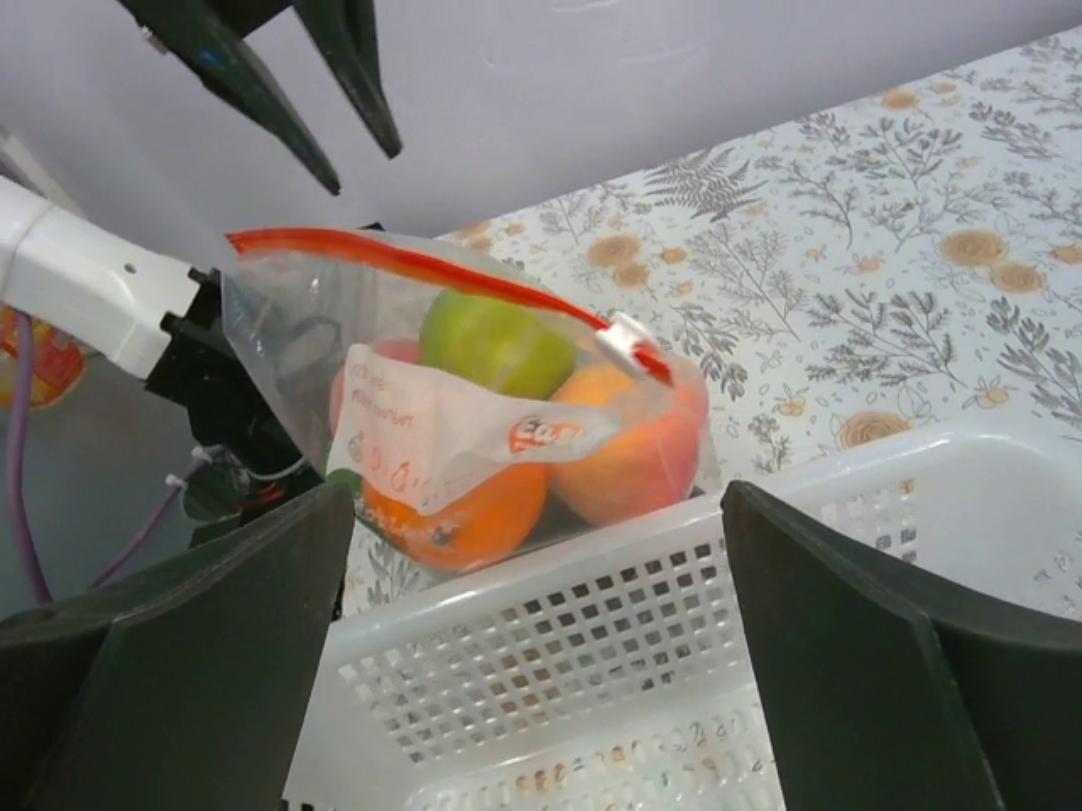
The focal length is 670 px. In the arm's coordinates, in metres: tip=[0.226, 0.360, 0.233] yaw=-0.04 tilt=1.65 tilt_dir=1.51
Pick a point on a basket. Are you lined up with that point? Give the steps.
Basket: at (572, 676)
Where the gripper would land, going straight down: (674, 780)
Offset right in the image ≈ -0.035 m
Offset up in the image ≈ 0.035 m
Image right, in the arm's axes = (cos(yaw), sin(yaw)) = (cos(-0.04), sin(-0.04)) = (0.999, -0.040)
Image up, in the arm's axes = (-sin(yaw), cos(yaw)) = (0.040, 0.999)
Move = offset right · image right + offset up · image up = -0.035 · (0.999, -0.040) + 0.035 · (0.040, 0.999) = (-0.034, 0.036) m
New position = tip + move = (0.226, 0.360) + (-0.034, 0.036) = (0.192, 0.396) m
Distance to move = √((-0.034)² + 0.036²) = 0.050 m
Lined up (within 0.02 m)? 0.050 ≥ 0.02, so no
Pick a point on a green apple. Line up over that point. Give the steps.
Green apple: at (482, 338)
Where the gripper would land, going straight down: (674, 780)
Offset right in the image ≈ -0.042 m
Offset up in the image ≈ 0.136 m
Image right, in the arm's axes = (cos(yaw), sin(yaw)) = (cos(-0.04), sin(-0.04)) = (0.999, -0.040)
Image up, in the arm's axes = (-sin(yaw), cos(yaw)) = (0.040, 0.999)
Move = offset right · image right + offset up · image up = -0.042 · (0.999, -0.040) + 0.136 · (0.040, 0.999) = (-0.037, 0.138) m
New position = tip + move = (0.226, 0.360) + (-0.037, 0.138) = (0.189, 0.498) m
Distance to move = √((-0.037)² + 0.138²) = 0.143 m
Lined up already (within 0.02 m)? 0.143 ≥ 0.02, so no
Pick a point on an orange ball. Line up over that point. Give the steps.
Orange ball: at (486, 524)
Where the gripper would land, going straight down: (674, 780)
Offset right in the image ≈ -0.044 m
Offset up in the image ≈ 0.057 m
Image right, in the arm's axes = (cos(yaw), sin(yaw)) = (cos(-0.04), sin(-0.04)) = (0.999, -0.040)
Image up, in the arm's axes = (-sin(yaw), cos(yaw)) = (0.040, 0.999)
Move = offset right · image right + offset up · image up = -0.044 · (0.999, -0.040) + 0.057 · (0.040, 0.999) = (-0.042, 0.059) m
New position = tip + move = (0.226, 0.360) + (-0.042, 0.059) = (0.184, 0.419) m
Distance to move = √((-0.042)² + 0.059²) = 0.072 m
Lined up already (within 0.02 m)? 0.072 ≥ 0.02, so no
